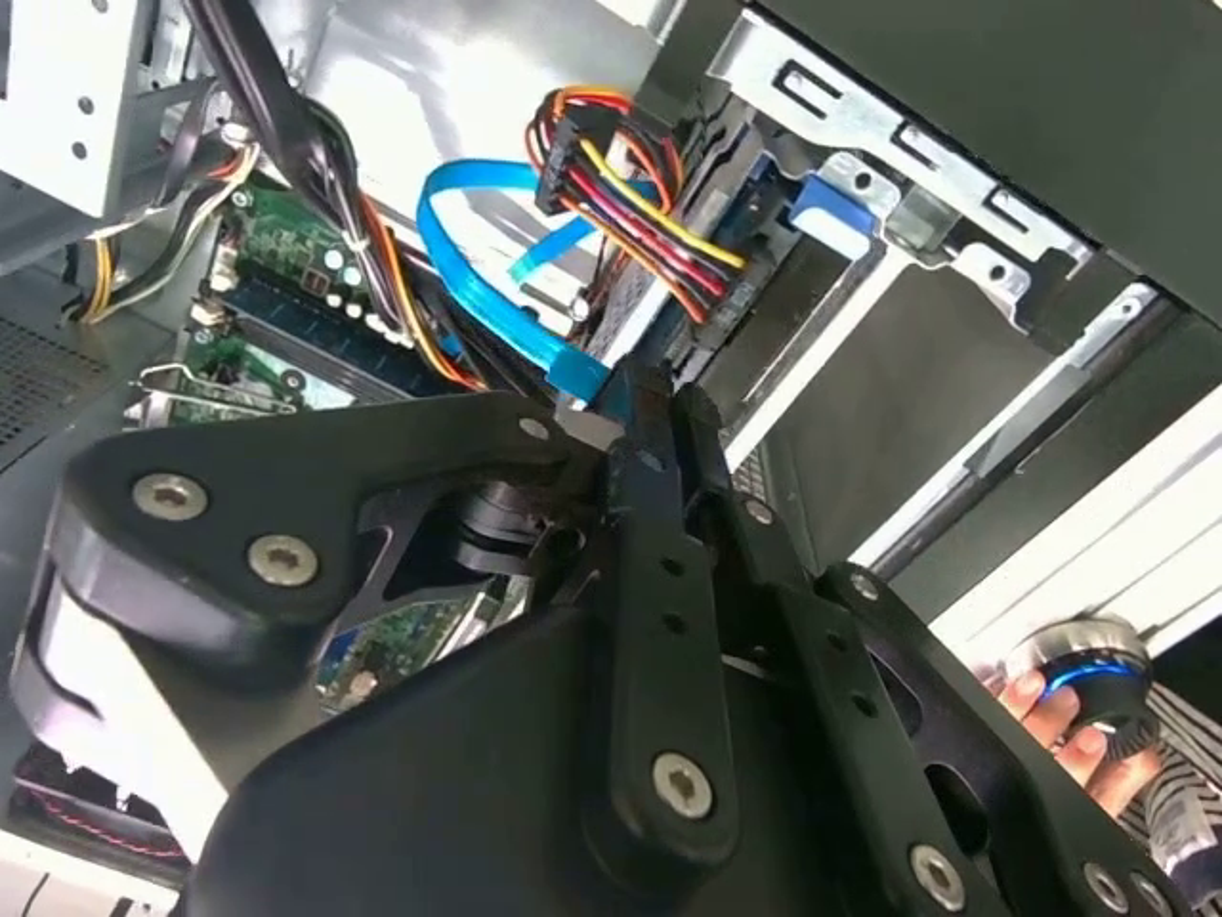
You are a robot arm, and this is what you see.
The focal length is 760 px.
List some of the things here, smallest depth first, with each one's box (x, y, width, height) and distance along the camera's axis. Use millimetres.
multicolored power cable: [525, 86, 220, 237], 165 mm
black cable bundle: [183, 0, 300, 388], 208 mm
green motherboard: [139, 181, 336, 532], 344 mm

